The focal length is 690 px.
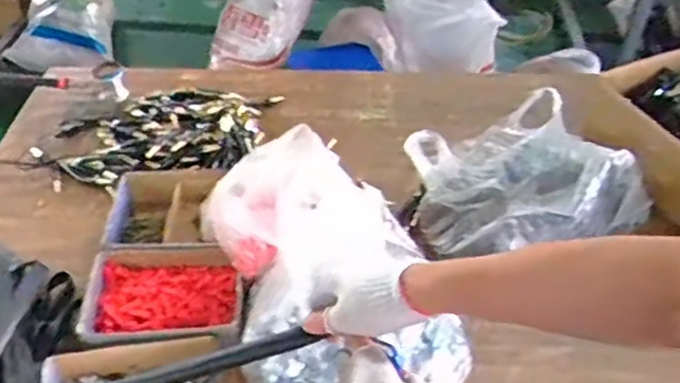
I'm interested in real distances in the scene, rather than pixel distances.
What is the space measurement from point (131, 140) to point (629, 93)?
938mm

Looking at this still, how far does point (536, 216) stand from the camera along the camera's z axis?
104.4 cm

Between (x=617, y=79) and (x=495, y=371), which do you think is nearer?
(x=495, y=371)

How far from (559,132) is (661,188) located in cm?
20.2

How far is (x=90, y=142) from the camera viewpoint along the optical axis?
140.0 cm

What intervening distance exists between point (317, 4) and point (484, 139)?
1513 millimetres

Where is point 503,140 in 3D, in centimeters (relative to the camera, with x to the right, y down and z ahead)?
(30.5, -9.5, 128.5)

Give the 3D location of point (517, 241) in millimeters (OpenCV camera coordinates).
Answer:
(267, 75, 1039)

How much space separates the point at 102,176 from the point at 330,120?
0.465 metres

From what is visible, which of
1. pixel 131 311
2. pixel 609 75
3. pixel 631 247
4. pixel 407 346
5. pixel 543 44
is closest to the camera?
pixel 631 247

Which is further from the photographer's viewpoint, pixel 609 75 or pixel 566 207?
pixel 609 75

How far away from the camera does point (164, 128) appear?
1.369 m

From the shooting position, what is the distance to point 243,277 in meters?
1.047

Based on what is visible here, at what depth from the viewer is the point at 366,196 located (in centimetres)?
102.9

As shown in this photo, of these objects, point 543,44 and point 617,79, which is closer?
point 617,79

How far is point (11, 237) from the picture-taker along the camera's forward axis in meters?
1.247

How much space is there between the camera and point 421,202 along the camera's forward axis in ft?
3.885

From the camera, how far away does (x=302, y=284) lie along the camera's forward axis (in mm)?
1028

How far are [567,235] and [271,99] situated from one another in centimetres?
68.6

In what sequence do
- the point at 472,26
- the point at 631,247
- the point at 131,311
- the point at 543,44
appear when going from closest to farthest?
1. the point at 631,247
2. the point at 131,311
3. the point at 472,26
4. the point at 543,44

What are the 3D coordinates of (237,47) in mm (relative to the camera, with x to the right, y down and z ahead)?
(-332, -467, 2229)

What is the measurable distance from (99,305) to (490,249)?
0.608 metres

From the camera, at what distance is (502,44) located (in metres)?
2.094
